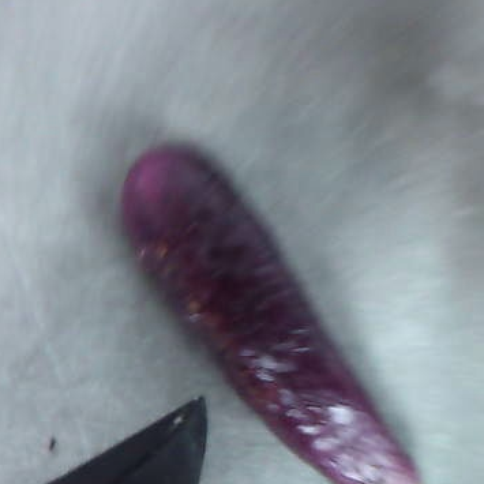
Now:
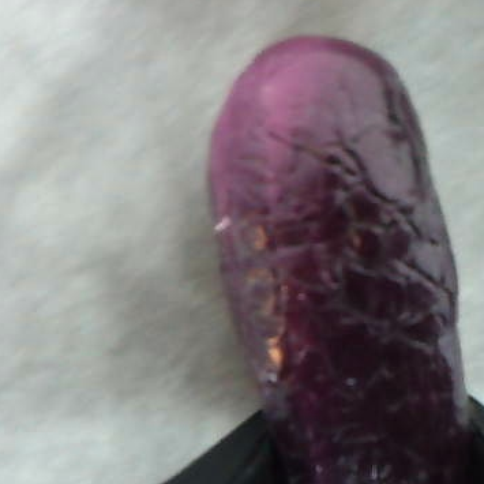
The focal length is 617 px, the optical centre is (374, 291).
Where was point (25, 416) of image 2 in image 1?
[93, 360]
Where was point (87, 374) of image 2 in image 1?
[126, 330]
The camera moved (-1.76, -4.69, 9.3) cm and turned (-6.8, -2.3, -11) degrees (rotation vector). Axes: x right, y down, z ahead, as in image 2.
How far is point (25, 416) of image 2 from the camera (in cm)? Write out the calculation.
Match in image 1: (93, 360)
Lens distortion: small
Corrected for the turn = (93, 360) rotated by (6.8, 2.3, 11) degrees = (122, 235)
Shift in y = 235 - 416 = -181 px
Pixels from centre = 235 - 291 = -56 px
Depth = (focal length * move down - pixels from centre * move ahead) / shift = (617 * (-4.69) - (-56) * 9.3) / (-181) = (-2893.73 - (-520.8)) / (-181) = -2372.93 / (-181) = 13.1 cm
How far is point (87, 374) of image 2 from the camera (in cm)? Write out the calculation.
Match in image 1: (126, 330)
Lens distortion: small
Corrected for the turn = (126, 330) rotated by (6.8, 2.3, 11) degrees = (157, 212)
Shift in y = 212 - 374 = -162 px
Pixels from centre = 212 - 291 = -79 px
Depth = (focal length * move down - pixels from centre * move ahead) / shift = (617 * (-4.69) - (-79) * 9.3) / (-162) = (-2893.73 - (-734.7)) / (-162) = -2159.03 / (-162) = 13.3 cm
